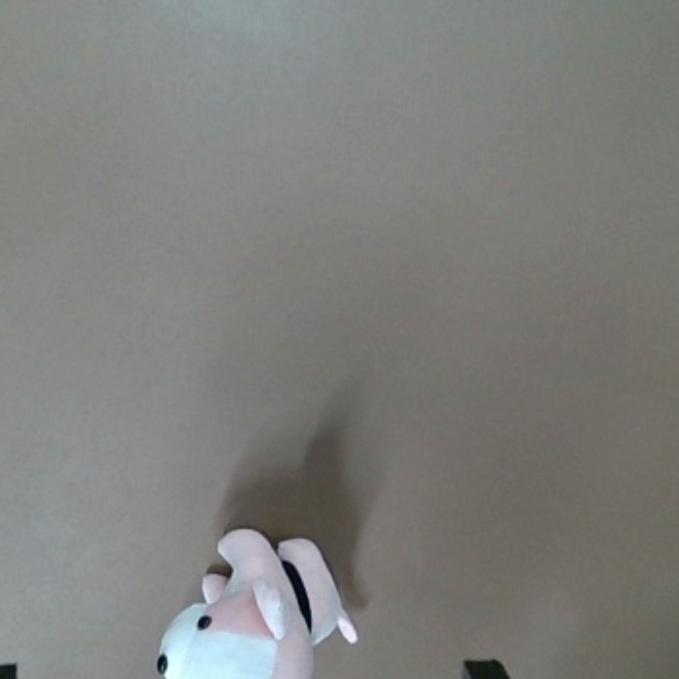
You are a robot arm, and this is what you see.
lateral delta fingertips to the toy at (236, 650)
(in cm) left by 2.4
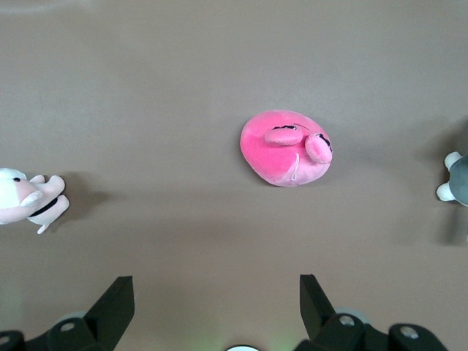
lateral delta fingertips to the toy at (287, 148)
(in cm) right by 10.6
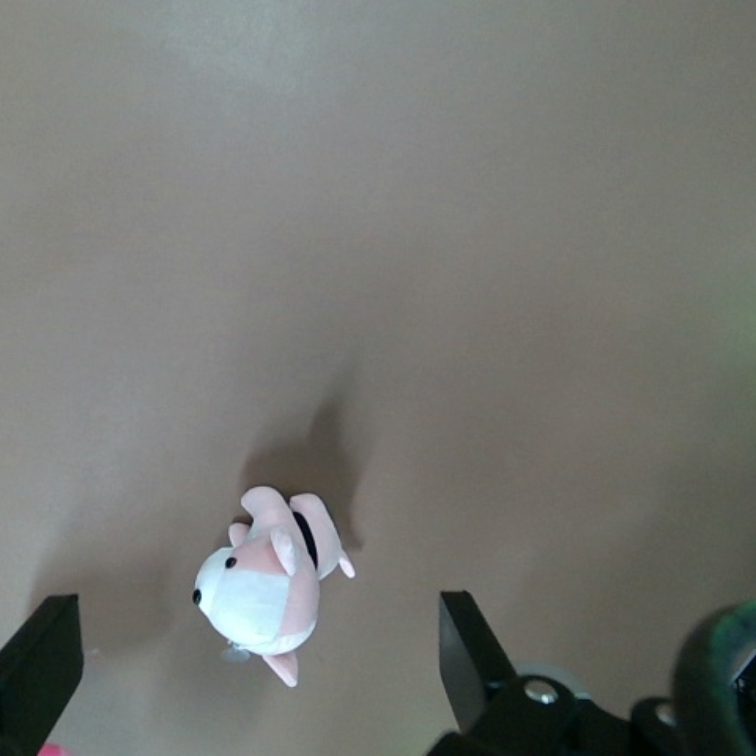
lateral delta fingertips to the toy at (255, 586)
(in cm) left by 2.4
